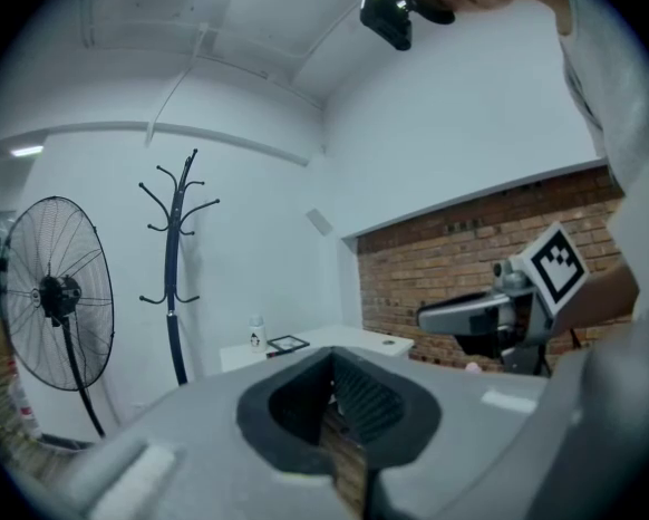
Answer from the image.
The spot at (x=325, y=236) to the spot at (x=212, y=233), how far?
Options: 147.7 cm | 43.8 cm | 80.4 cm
80.4 cm
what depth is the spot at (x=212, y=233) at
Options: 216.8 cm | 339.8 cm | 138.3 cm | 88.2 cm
88.2 cm
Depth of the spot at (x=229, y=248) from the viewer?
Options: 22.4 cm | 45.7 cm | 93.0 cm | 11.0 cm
93.0 cm
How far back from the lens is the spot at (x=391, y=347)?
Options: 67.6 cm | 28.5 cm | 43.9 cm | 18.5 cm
67.6 cm
